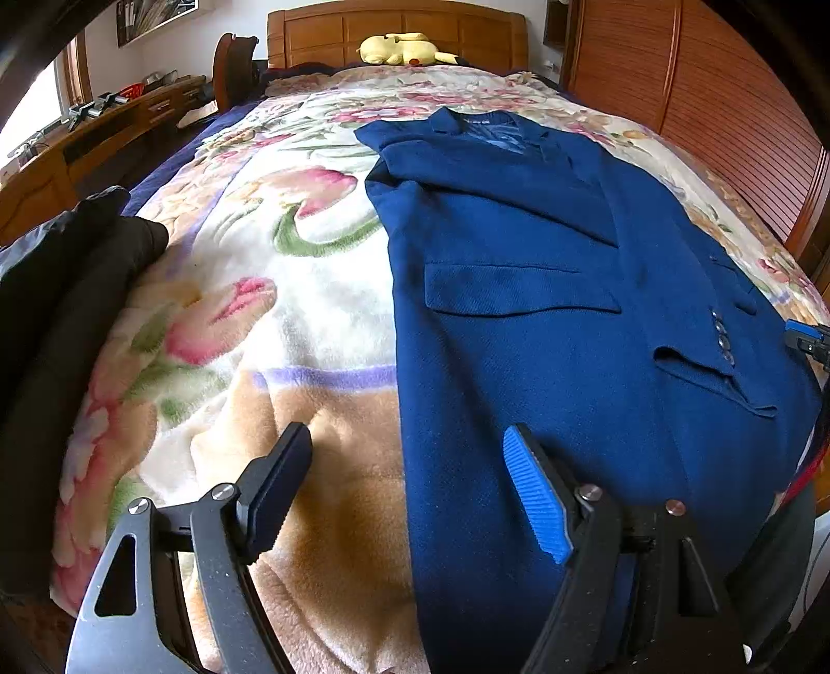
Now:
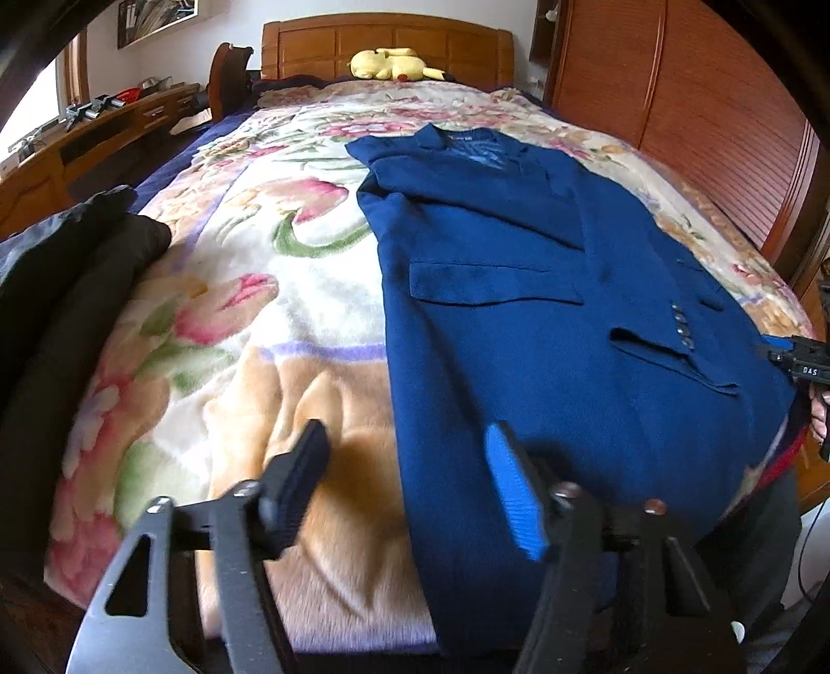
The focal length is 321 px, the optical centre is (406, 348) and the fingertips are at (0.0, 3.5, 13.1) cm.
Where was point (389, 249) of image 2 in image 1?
[401, 247]
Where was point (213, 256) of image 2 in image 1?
[210, 257]
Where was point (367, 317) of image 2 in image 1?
[375, 330]
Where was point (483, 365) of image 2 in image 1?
[508, 390]
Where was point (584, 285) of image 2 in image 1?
[620, 289]
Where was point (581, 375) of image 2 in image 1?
[618, 395]
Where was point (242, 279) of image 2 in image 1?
[238, 284]
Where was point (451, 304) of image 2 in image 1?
[473, 315]
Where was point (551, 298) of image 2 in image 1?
[585, 306]
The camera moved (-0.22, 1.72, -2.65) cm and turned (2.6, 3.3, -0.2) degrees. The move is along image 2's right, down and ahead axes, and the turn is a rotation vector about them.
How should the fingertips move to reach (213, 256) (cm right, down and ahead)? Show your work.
Same point in image 1: (210, 257)
Lens distortion: significant, but it mostly cancels in the depth
With the camera's turn undone = (210, 257) rotated by (-2.6, -3.3, 0.2) degrees = (187, 269)
Parallax in x = 187 - 213 = -26 px
Pixels from centre = 187 - 406 = -219 px
Depth = (focal length · move right - pixels from centre · move ahead) / parallax = (321 · (-0.22) - (-219) · (-2.65)) / (-26) = (-70.62 - 580.35) / (-26) = -650.97 / (-26) = 25.0 cm
Right of the camera ≈ -17.9 cm
Down from the camera ≈ -8.6 cm
Offset = (right, down, depth) - fingertips = (-17.9, -8.6, 25.0) - (0.0, 3.5, 13.1) = (-17.9, -12.1, 11.9) cm
If I closed now, would that point be between the fingertips? no
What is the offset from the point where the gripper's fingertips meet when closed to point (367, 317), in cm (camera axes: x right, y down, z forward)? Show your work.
Same point in image 1: (375, 330)
Lens distortion: small
With the camera's turn undone = (375, 330) rotated by (-2.6, -3.3, 0.2) degrees = (356, 344)
Parallax in y = 344 - 317 = 27 px
Pixels from centre = 344 - 348 = -4 px
Depth = (focal length · move down - pixels from centre · move ahead) / parallax = (321 · 1.72 - (-4) · (-2.65)) / 27 = (552.12 - 10.6) / 27 = 541.52 / 27 = 20.1 cm
Right of the camera = (x - centre x) · depth / focal length = (367 - 406) · 20.1 / 321 = -2.4 cm
Down from the camera = (y - centre y) · depth / focal length = (317 - 348) · 20.1 / 321 = -1.9 cm
Offset = (right, down, depth) - fingertips = (-2.4, -1.9, 20.1) - (0.0, 3.5, 13.1) = (-2.4, -5.4, 7.0) cm
If I closed now, would that point be between the fingertips? no
